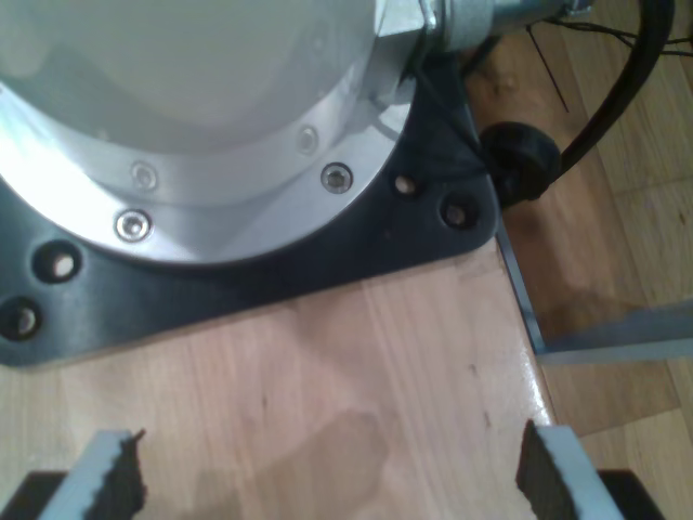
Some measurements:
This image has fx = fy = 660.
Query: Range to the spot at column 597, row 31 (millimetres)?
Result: Close to 1071 millimetres.
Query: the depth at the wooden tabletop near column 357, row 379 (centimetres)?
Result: Depth: 18.8 centimetres.
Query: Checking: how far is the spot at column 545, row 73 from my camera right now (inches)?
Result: About 41.1 inches from the camera.
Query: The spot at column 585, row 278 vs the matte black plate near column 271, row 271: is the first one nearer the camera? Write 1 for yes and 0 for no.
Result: 0
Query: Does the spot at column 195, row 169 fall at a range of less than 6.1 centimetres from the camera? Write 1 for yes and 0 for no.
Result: 0
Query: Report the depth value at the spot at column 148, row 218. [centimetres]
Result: Close to 13.9 centimetres.
